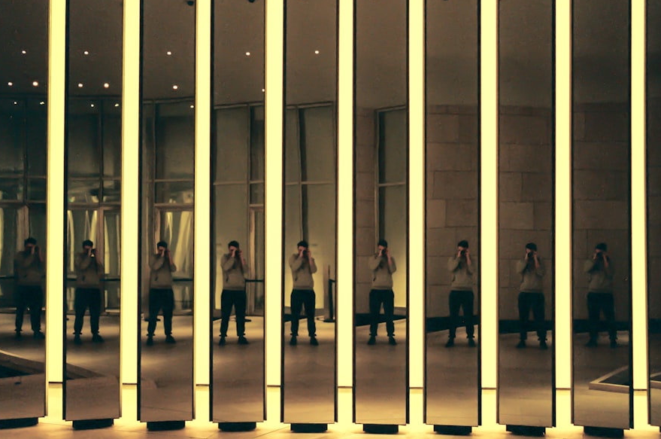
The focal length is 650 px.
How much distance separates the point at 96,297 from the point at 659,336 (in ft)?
19.7

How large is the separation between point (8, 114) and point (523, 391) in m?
6.29

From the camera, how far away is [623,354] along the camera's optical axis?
666 centimetres

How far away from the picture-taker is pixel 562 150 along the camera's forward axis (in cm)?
741

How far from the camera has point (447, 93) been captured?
271 inches

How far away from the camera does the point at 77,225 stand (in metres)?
7.01

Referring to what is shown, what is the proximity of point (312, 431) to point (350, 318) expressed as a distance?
4.26 ft

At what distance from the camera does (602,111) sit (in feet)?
22.2

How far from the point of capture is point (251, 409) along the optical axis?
22.8 feet

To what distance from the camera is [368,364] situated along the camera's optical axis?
22.5 feet

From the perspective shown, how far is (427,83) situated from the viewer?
22.7 ft

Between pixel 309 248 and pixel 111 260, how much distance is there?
2.20m

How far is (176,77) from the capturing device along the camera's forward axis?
276 inches

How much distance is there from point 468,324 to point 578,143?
2.23m

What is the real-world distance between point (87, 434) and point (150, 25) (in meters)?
4.41

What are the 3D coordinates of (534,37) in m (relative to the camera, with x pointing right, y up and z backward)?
(2.17, 1.94, -6.87)

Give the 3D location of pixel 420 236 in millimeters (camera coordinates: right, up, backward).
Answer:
(1036, -198, -7423)

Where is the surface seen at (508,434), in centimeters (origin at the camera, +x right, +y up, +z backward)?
(186, -224, -675)
